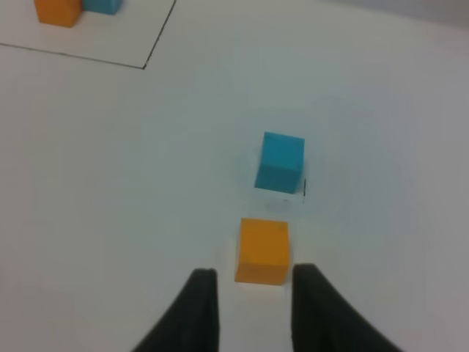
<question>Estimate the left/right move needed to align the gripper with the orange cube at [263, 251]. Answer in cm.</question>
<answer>2.5 cm right</answer>
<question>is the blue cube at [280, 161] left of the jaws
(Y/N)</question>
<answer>N</answer>
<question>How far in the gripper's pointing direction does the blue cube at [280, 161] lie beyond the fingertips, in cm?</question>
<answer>About 28.5 cm</answer>
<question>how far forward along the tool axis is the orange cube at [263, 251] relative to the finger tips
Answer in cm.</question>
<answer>About 20.1 cm</answer>
